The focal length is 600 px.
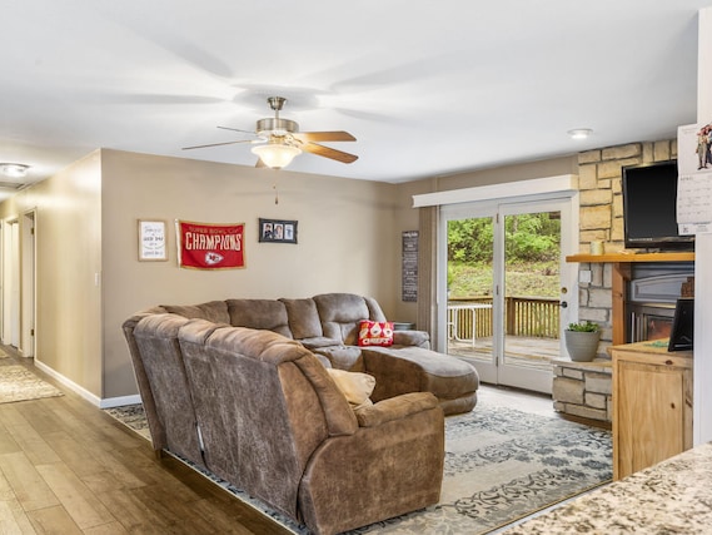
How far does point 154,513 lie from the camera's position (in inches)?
118

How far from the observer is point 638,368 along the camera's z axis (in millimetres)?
2777

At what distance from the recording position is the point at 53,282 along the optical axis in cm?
666

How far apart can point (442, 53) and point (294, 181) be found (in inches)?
146

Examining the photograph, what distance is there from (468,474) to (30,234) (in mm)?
6792

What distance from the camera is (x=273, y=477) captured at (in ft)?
9.08

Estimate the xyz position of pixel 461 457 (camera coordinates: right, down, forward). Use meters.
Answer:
(0.68, 1.23, 3.87)

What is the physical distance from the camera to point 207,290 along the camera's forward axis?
5854 millimetres

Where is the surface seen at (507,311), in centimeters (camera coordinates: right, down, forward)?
(156, 45, 617)

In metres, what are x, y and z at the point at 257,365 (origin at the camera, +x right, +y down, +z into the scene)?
(-0.43, 0.42, 2.59)

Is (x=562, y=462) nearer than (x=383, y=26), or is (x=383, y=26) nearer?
(x=383, y=26)

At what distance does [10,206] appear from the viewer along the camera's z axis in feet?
28.3

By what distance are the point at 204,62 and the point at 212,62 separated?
0.04 m

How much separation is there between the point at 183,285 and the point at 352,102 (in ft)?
9.01

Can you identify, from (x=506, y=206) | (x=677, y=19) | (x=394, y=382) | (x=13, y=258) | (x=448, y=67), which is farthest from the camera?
(x=13, y=258)

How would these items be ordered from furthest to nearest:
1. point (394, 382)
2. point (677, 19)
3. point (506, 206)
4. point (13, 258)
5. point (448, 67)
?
point (13, 258), point (506, 206), point (394, 382), point (448, 67), point (677, 19)

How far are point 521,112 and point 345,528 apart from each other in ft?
9.54

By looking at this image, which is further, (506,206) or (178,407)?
(506,206)

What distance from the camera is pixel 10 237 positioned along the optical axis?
28.9 ft

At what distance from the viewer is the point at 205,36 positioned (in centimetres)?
280

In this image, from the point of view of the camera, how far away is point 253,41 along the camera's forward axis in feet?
9.42

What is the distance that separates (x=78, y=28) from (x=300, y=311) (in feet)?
12.0

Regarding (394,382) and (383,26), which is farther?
(394,382)
